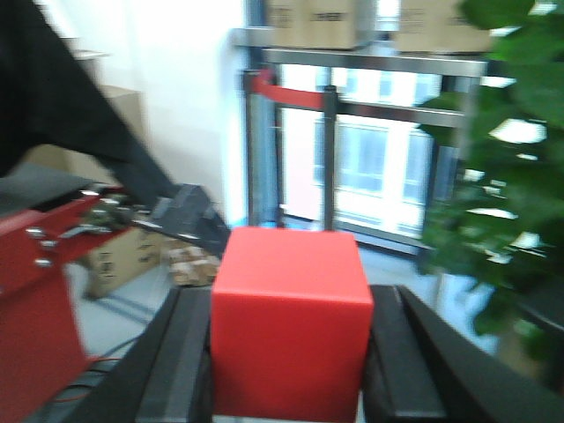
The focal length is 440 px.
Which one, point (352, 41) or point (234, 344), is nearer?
point (234, 344)

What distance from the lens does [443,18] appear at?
112.8 centimetres

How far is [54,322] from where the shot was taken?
4.531ft

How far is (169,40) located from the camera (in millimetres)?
1819

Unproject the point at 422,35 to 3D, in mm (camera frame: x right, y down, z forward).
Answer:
(376, -429, 1175)

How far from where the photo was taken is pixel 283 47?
145.3 centimetres

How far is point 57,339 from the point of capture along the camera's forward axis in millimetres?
1404

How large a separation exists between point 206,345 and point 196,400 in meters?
0.02

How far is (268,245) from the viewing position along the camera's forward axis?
10.0 cm

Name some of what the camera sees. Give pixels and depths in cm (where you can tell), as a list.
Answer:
- magnetic block [291, 327]: 8.7 cm
- green plant [502, 176]

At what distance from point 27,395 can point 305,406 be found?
162.0 centimetres

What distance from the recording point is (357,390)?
0.09 metres

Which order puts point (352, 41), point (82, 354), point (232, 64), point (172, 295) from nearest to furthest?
1. point (172, 295)
2. point (352, 41)
3. point (82, 354)
4. point (232, 64)

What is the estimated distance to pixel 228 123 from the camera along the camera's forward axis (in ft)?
6.45

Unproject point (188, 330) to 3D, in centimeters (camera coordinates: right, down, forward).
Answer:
(-2.1, 3.0, 9.5)

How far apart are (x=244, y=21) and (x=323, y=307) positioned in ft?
5.98

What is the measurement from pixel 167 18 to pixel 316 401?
6.298 feet

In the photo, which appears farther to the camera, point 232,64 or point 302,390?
point 232,64
